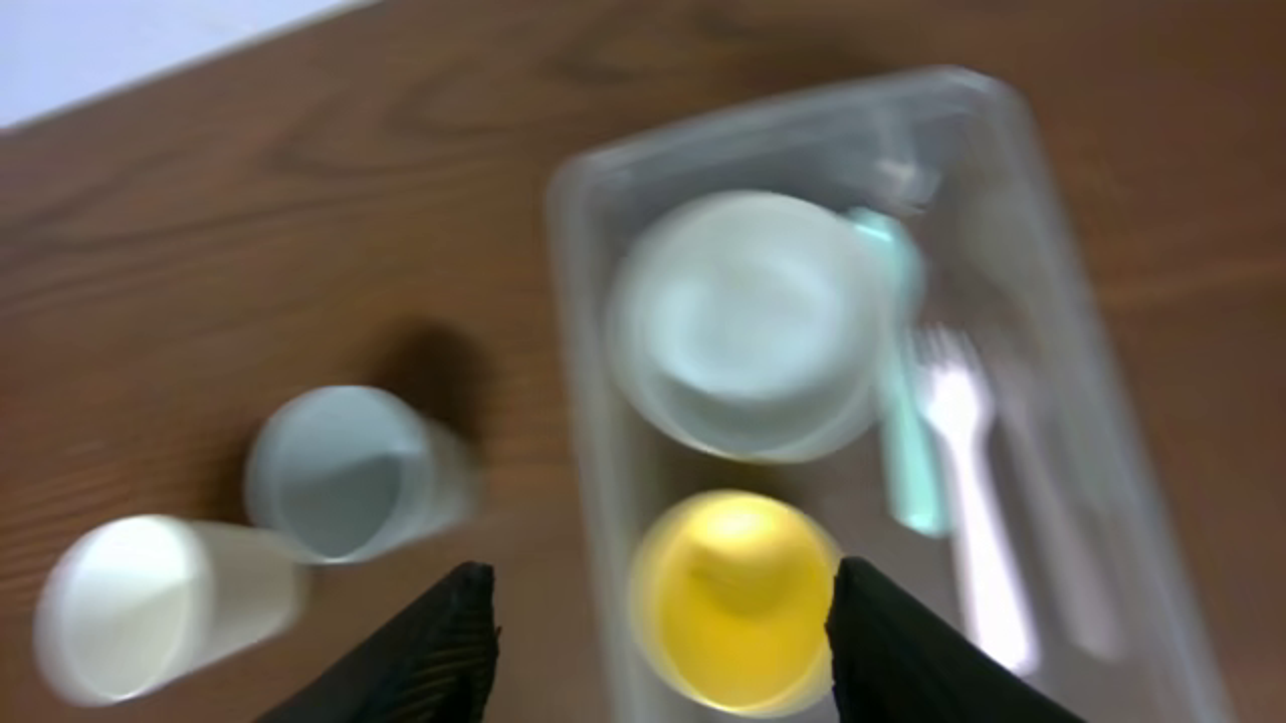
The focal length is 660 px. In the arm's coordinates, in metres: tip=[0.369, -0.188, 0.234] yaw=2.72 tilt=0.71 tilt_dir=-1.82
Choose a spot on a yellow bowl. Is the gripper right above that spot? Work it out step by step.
Yellow bowl: pixel (734, 559)
Where the gripper would land: (709, 551)
Offset right in the picture: about 0.010 m
Offset up in the picture: about -0.003 m
Picture right, in the arm's axes = (cos(yaw), sin(yaw)) = (cos(2.72), sin(2.72)) = (-0.912, 0.409)
Picture up, in the arm's axes = (-sin(yaw), cos(yaw)) = (-0.409, -0.912)
Move = offset right * picture right + offset up * picture up = 0.010 * (-0.912, 0.409) + (-0.003) * (-0.409, -0.912) = (-0.008, 0.007) m
Goal = tip + move = (0.369, -0.188) + (-0.008, 0.007) = (0.361, -0.181) m
Length of the move = sqrt((-0.008)^2 + 0.007^2) = 0.011 m
Lined up (within 0.02 m)? 0.011 < 0.02, so yes
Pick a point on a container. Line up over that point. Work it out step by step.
Container: pixel (909, 143)
Where the gripper would land: (709, 551)
Offset right in the picture: about 0.088 m
Offset up in the picture: about 0.167 m
Picture right, in the arm's axes = (cos(yaw), sin(yaw)) = (cos(2.72), sin(2.72)) = (-0.912, 0.409)
Picture up, in the arm's axes = (-sin(yaw), cos(yaw)) = (-0.409, -0.912)
Move = offset right * picture right + offset up * picture up = 0.088 * (-0.912, 0.409) + 0.167 * (-0.409, -0.912) = (-0.149, -0.116) m
Goal = tip + move = (0.369, -0.188) + (-0.149, -0.116) = (0.220, -0.304) m
Length of the move = sqrt((-0.149)^2 + (-0.116)^2) = 0.189 m
Lined up already (within 0.02 m)? 0.189 >= 0.02, so no
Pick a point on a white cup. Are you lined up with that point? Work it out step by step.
White cup: pixel (171, 589)
Where the gripper would land: (709, 551)
Offset right in the picture: about -0.274 m
Offset up in the picture: about -0.023 m
Picture right, in the arm's axes = (cos(yaw), sin(yaw)) = (cos(2.72), sin(2.72)) = (-0.912, 0.409)
Picture up, in the arm's axes = (-sin(yaw), cos(yaw)) = (-0.409, -0.912)
Move = offset right * picture right + offset up * picture up = -0.274 * (-0.912, 0.409) + (-0.023) * (-0.409, -0.912) = (0.259, -0.091) m
Goal = tip + move = (0.369, -0.188) + (0.259, -0.091) = (0.628, -0.279) m
Length of the move = sqrt(0.259^2 + (-0.091)^2) = 0.275 m
Lined up (within 0.02 m)? 0.275 >= 0.02, so no
